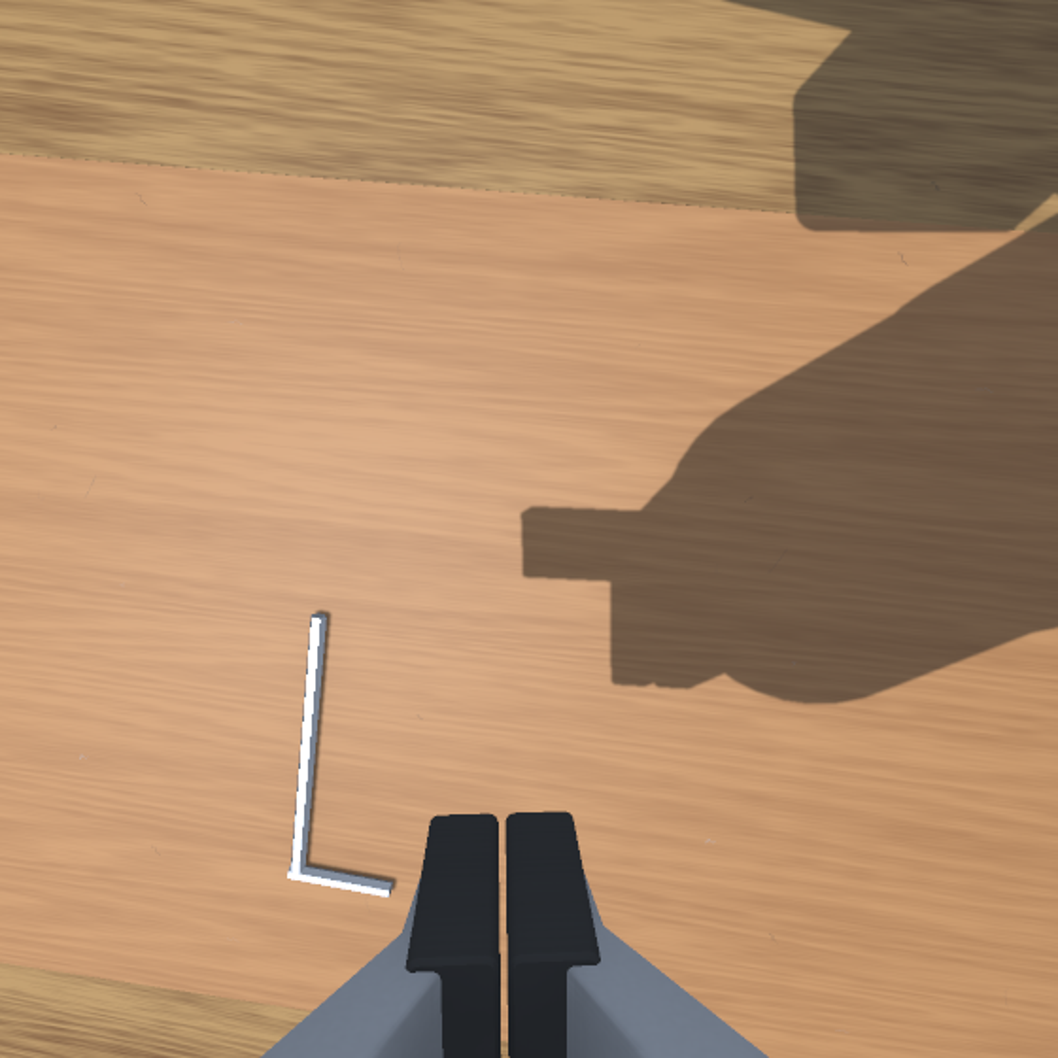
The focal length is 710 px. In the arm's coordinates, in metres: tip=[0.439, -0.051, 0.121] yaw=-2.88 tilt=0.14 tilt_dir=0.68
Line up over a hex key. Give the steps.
Hex key: pixel (307, 779)
Spot straight below the gripper: (540, 684)
Gap right in the picture ≈ -0.056 m
Gap up in the picture ≈ -0.024 m
Picture right, in the arm's axes = (cos(yaw), sin(yaw)) = (cos(-2.88), sin(-2.88)) = (-0.966, -0.259)
Picture up, in the arm's axes = (-sin(yaw), cos(yaw)) = (0.259, -0.966)
Move = gap right * picture right + gap up * picture up = -0.056 * (-0.966, -0.259) + (-0.024) * (0.259, -0.966) = (0.048, 0.038) m
Goal = tip + move = (0.439, -0.051) + (0.048, 0.038) = (0.487, -0.013) m
Distance to move = sqrt(0.048^2 + 0.038^2) = 0.061 m
Lined up before moving (within 0.02 m)? 0.061 >= 0.02, so no
